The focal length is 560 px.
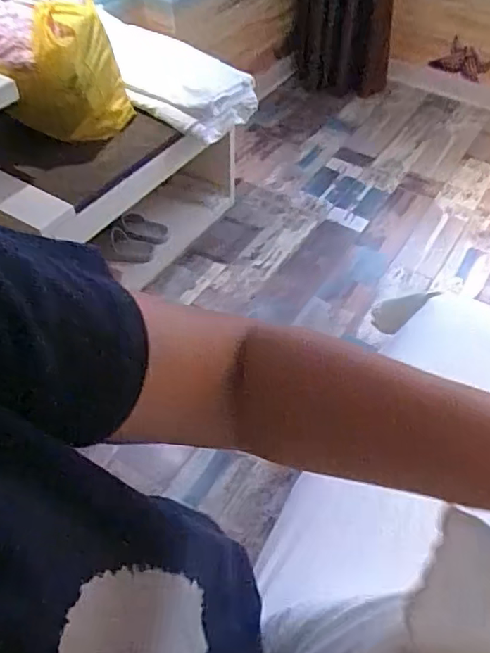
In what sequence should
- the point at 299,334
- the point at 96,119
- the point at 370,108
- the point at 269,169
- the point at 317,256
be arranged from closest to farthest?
the point at 299,334 → the point at 96,119 → the point at 317,256 → the point at 269,169 → the point at 370,108

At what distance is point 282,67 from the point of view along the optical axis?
2228mm

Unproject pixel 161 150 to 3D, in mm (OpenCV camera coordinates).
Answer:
(-205, -438, 1420)

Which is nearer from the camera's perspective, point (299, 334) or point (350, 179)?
point (299, 334)

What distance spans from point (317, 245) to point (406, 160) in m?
0.608

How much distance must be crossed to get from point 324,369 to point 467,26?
2.304m

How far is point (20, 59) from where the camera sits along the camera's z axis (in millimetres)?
1171

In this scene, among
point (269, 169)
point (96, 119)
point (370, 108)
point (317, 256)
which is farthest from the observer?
point (370, 108)

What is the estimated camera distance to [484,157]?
206.3 centimetres

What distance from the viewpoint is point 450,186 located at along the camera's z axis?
6.616 ft

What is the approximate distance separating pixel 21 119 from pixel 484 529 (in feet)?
4.344

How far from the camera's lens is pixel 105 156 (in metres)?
1.387

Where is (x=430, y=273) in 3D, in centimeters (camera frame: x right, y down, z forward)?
(60.9, -17.5, 179.4)

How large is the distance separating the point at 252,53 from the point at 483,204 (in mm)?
1071

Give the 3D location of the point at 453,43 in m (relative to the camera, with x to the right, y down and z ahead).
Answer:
(0.827, -1.123, 2.159)

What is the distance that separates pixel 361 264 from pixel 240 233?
40.7 cm

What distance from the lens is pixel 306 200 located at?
1.909m

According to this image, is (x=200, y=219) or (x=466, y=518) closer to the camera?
(x=466, y=518)

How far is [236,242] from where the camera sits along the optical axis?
181.8 cm

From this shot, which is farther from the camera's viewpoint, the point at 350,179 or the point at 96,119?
the point at 350,179

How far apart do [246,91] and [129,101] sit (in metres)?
0.314

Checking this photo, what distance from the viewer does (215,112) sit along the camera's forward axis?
1.430 metres

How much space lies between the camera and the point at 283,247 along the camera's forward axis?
1.838 m
